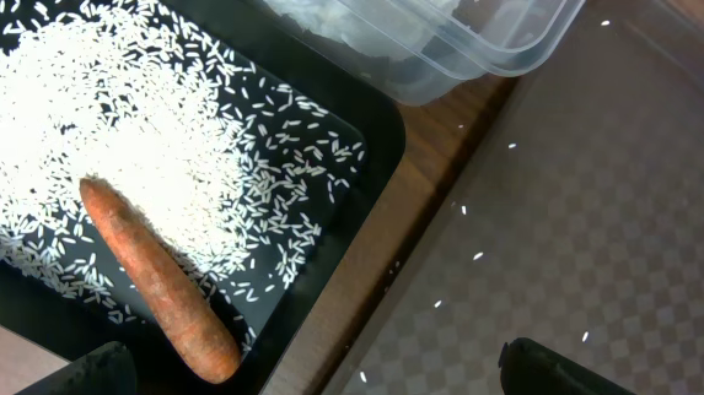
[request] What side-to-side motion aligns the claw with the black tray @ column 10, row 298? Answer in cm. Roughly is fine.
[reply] left: 15 centimeters
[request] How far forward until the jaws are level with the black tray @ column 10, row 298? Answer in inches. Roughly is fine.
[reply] 4 inches
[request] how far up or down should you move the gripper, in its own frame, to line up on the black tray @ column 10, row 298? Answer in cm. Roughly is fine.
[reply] down: 5 centimeters
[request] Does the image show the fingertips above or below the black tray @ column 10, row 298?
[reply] below
